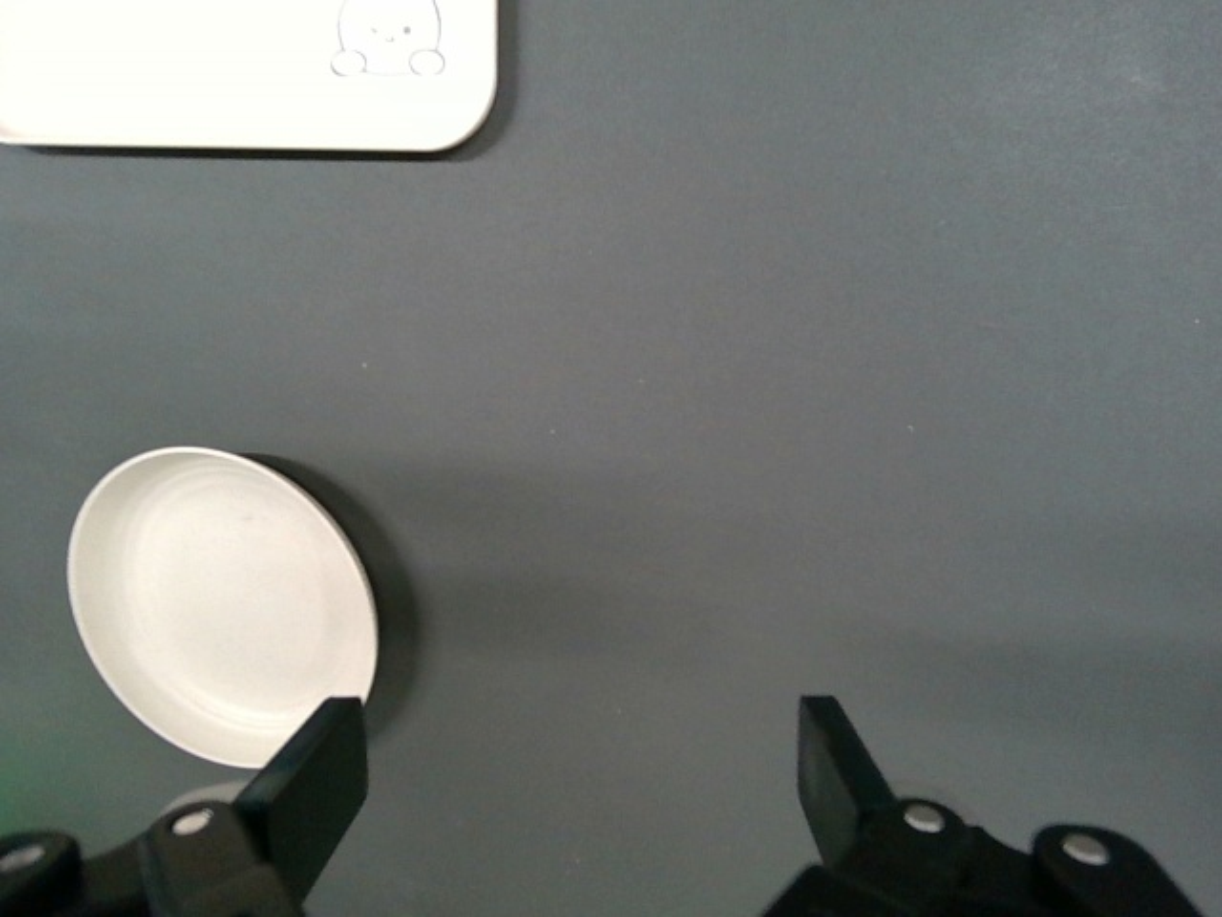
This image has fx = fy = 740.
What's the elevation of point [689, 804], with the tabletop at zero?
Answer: 0.000 m
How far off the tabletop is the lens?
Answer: 0.367 m
